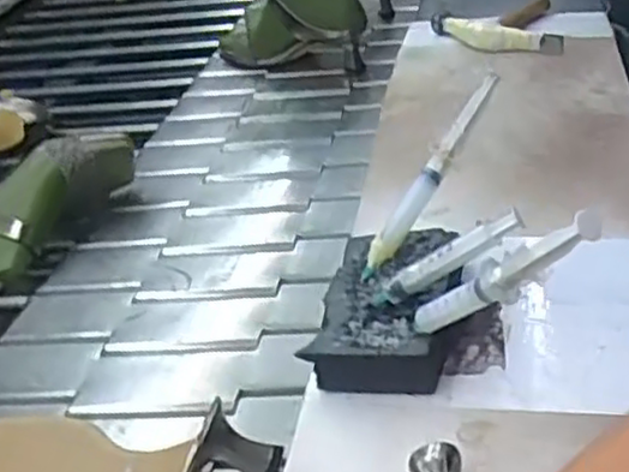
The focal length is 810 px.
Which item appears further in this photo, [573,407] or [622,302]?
[622,302]

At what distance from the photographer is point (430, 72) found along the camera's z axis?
89.5cm

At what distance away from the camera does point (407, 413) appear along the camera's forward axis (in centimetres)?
49.6

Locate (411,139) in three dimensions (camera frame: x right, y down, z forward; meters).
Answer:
(0.093, -0.092, 0.777)

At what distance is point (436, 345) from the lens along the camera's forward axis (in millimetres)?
495

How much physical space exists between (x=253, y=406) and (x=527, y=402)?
212 millimetres

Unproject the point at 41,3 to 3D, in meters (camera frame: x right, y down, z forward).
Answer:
(-0.474, -0.418, 1.564)

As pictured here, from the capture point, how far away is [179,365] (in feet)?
2.166

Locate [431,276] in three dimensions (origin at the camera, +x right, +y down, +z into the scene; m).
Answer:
(0.074, 0.026, 0.511)

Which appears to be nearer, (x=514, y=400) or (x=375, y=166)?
(x=514, y=400)

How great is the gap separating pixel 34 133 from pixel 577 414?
29.82 inches

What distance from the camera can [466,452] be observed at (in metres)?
0.457

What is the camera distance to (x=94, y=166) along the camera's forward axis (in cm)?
88.0

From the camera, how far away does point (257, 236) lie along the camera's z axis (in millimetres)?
790

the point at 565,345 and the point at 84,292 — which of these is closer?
the point at 565,345

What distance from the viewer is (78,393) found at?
0.661 meters

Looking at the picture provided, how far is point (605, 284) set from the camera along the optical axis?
53.6 cm

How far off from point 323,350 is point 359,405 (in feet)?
0.136

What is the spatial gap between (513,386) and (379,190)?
29.0cm

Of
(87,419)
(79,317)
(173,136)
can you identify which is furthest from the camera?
(173,136)

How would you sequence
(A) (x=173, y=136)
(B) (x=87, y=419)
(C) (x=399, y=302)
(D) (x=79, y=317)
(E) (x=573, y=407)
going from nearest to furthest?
1. (E) (x=573, y=407)
2. (C) (x=399, y=302)
3. (B) (x=87, y=419)
4. (D) (x=79, y=317)
5. (A) (x=173, y=136)

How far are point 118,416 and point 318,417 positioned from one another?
0.628 ft

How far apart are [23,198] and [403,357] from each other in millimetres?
461
